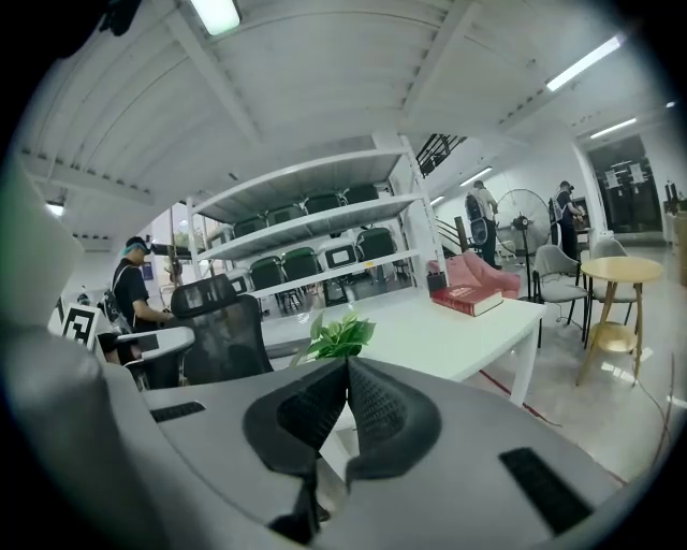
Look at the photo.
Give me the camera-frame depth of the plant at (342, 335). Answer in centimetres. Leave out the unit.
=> 34.3
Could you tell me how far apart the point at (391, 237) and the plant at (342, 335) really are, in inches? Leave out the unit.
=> 44.8
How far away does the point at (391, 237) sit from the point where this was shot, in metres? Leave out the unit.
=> 1.318
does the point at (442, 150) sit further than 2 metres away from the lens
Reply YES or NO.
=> YES.
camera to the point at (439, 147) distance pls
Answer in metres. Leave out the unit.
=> 3.729
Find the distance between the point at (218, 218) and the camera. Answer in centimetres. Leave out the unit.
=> 138.5
